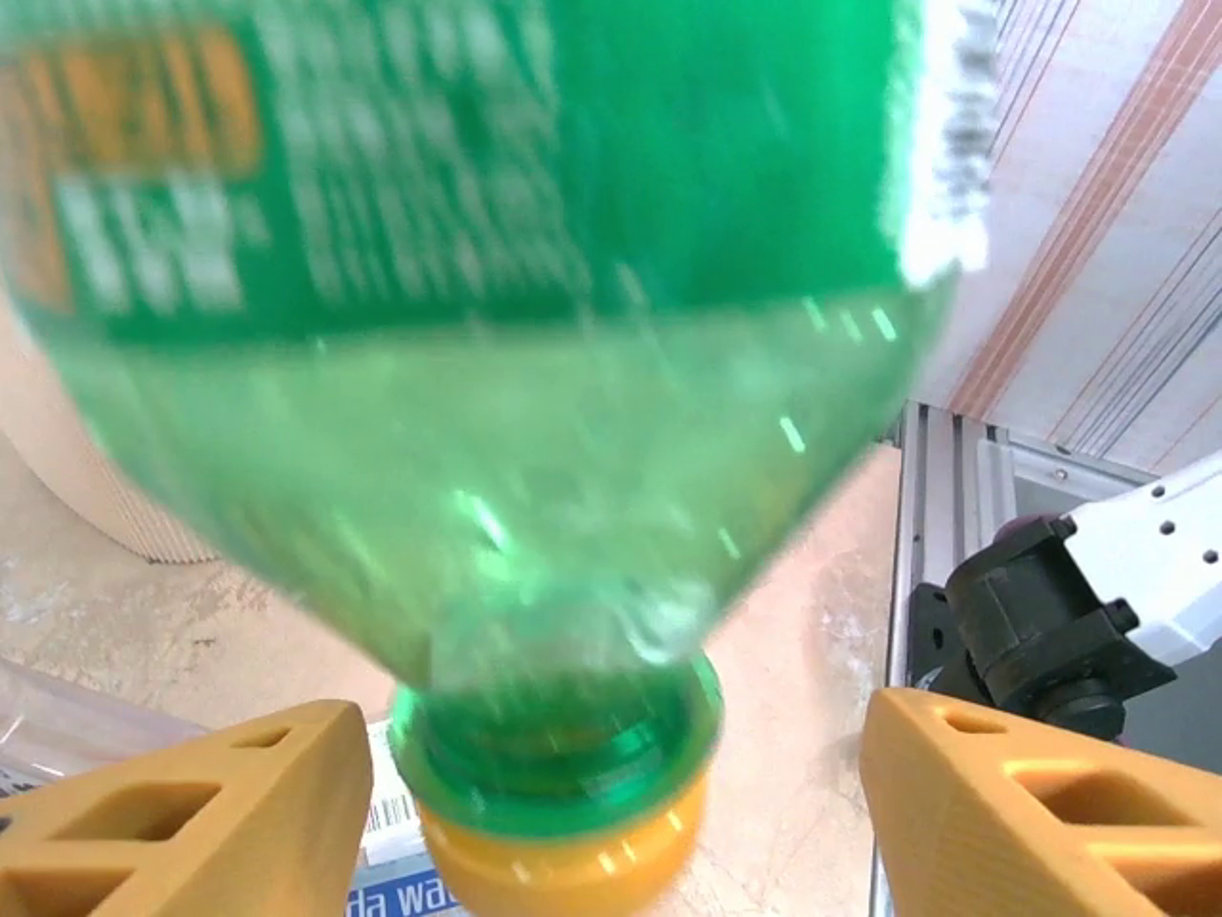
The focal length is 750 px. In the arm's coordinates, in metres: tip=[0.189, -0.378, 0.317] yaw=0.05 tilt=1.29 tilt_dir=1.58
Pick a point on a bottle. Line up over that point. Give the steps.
Bottle: at (409, 191)
Where the gripper would land: below the image
Gap right in the image: about -0.024 m
Gap up in the image: about 0.007 m
Image right, in the arm's axes = (cos(yaw), sin(yaw)) = (cos(0.05), sin(0.05)) = (0.999, 0.050)
Image up, in the arm's axes = (-sin(yaw), cos(yaw)) = (-0.050, 0.999)
Move = gap right * image right + gap up * image up = -0.024 * (0.999, 0.050) + 0.007 * (-0.050, 0.999) = (-0.024, 0.006) m
New position = tip + move = (0.189, -0.378) + (-0.024, 0.006) = (0.165, -0.372) m
Distance to move = sqrt((-0.024)^2 + 0.006^2) = 0.025 m
Already lined up (within 0.02 m)? 0.025 >= 0.02, so no
